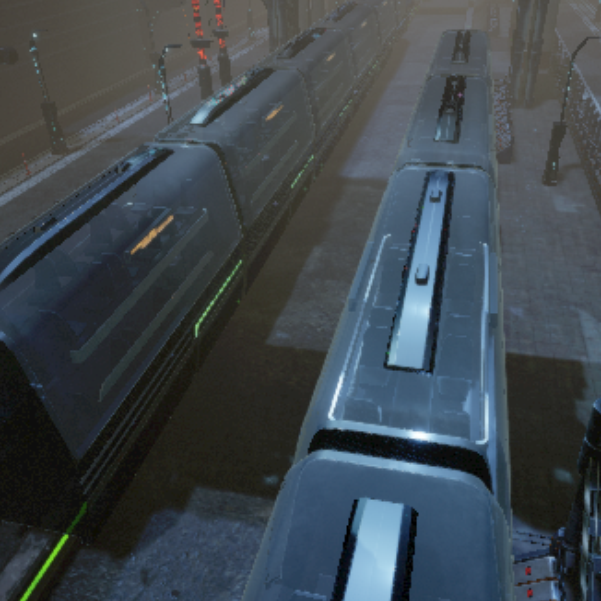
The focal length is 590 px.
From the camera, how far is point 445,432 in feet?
25.7

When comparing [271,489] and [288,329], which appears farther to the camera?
[288,329]

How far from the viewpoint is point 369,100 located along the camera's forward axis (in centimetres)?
3806

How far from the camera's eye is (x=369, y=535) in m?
5.24

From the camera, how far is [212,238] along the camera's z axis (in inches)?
647

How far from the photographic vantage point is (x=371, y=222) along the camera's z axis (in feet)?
77.7

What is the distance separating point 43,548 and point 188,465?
3.39m

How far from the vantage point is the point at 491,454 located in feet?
31.4

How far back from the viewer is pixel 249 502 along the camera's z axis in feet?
42.9

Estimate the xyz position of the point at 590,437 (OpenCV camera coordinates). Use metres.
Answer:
(4.21, 1.97, 8.47)

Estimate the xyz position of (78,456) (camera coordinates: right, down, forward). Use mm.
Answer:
(-3654, 2545, 10098)

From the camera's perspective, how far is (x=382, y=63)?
3898cm

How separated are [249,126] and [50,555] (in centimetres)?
1258

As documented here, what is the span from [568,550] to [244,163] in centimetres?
1318

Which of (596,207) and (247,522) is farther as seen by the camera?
(596,207)

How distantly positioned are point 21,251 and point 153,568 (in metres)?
6.61

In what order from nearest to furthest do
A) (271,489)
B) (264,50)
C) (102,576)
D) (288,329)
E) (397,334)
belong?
(397,334)
(102,576)
(271,489)
(288,329)
(264,50)

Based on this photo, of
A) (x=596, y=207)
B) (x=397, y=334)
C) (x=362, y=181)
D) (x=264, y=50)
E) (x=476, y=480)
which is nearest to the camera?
(x=476, y=480)

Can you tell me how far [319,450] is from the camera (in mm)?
6530

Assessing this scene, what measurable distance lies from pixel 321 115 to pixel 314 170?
8.66 feet

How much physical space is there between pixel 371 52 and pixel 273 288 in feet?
74.4

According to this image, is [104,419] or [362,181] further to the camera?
[362,181]

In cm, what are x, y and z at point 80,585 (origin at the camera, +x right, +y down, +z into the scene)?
(-419, 541, 1181)
